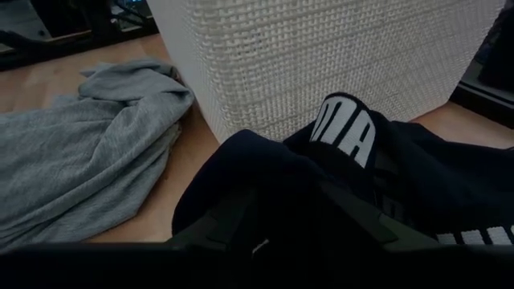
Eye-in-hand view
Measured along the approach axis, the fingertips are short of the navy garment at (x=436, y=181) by 0.030m.
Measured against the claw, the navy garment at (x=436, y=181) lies right.
